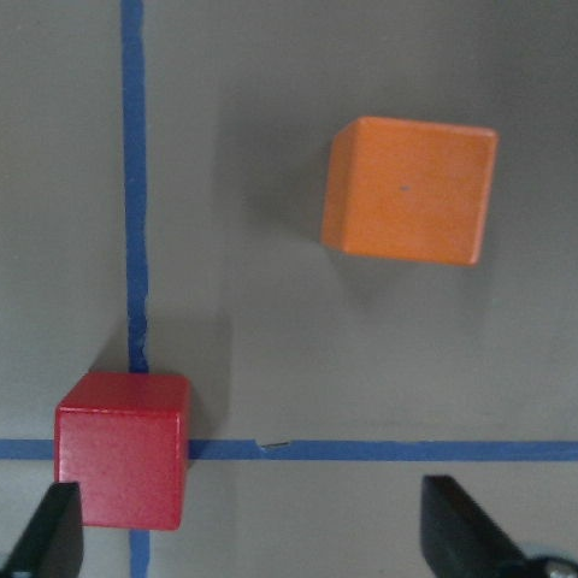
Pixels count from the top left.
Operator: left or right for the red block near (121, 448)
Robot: Left, judging by the image.
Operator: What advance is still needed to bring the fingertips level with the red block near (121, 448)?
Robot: 53 mm forward.
